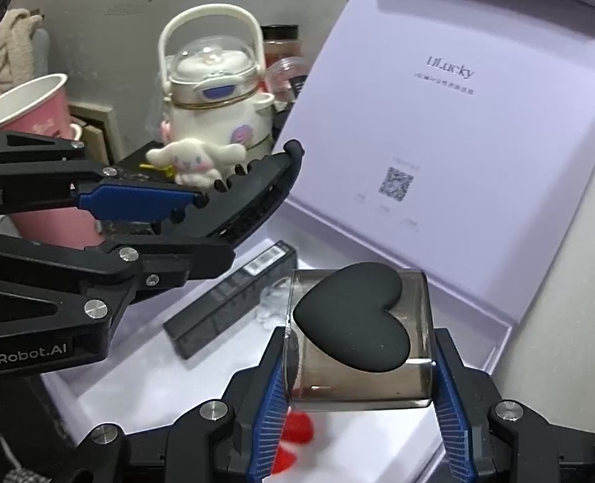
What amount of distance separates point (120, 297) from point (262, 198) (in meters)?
0.079

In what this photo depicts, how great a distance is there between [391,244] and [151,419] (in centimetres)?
20.1

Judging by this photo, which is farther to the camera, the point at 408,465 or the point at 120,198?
the point at 408,465

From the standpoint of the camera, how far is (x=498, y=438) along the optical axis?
6.6cm

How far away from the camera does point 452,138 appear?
220mm

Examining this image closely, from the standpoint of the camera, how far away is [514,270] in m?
0.197

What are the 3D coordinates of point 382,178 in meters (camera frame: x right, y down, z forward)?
(0.057, -0.043, 0.248)

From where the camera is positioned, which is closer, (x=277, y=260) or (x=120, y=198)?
(x=120, y=198)

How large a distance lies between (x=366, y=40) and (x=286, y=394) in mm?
258

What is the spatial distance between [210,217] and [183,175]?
0.593ft

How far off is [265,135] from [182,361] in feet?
0.671

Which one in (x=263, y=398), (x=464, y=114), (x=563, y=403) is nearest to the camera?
(x=263, y=398)

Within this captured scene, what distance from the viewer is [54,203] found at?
0.144m

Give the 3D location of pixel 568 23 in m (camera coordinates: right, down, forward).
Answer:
(0.171, -0.146, 0.172)

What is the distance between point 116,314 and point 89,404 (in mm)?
185

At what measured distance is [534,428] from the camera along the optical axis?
0.062 meters

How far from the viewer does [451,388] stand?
84 mm

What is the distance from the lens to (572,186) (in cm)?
17.6

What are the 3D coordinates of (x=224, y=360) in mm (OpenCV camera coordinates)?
(-53, 82, 255)

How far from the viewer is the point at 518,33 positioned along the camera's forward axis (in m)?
0.193

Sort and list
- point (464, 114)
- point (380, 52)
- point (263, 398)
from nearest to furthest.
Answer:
point (263, 398), point (464, 114), point (380, 52)

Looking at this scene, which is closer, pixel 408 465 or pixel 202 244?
pixel 202 244

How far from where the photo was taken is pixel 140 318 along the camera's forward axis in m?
0.272
